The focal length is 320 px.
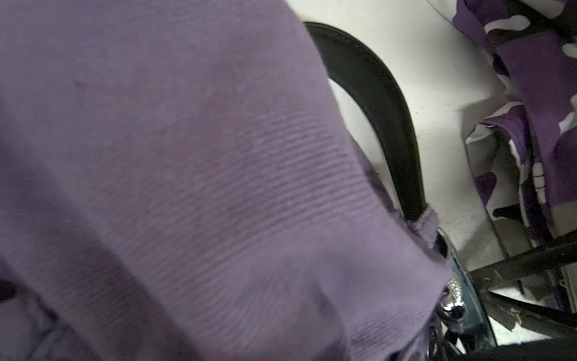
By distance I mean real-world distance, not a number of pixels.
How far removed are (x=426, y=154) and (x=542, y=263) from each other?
8.2cm

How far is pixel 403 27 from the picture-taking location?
0.704 feet

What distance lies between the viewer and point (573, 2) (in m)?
0.175

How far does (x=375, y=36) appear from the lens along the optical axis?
0.683ft

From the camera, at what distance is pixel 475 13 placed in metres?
0.208

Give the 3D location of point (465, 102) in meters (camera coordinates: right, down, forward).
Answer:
(0.122, -0.050, 0.218)

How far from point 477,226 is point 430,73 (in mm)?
100

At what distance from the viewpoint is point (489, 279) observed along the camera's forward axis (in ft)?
0.589

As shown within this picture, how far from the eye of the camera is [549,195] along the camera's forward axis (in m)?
0.180

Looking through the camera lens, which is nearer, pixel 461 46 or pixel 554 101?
pixel 554 101

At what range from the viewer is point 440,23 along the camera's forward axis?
222 mm

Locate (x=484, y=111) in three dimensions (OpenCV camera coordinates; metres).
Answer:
(0.137, -0.045, 0.221)

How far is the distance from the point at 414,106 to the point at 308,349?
0.178 meters

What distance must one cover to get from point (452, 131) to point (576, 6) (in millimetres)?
88

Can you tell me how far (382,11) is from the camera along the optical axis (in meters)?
0.212

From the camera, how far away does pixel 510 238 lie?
0.665ft

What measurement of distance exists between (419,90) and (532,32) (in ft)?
0.233

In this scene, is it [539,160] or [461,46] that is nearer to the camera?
[539,160]

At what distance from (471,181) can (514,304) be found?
0.239ft

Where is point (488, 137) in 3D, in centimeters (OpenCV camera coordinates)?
(13.2, -2.7, 20.9)
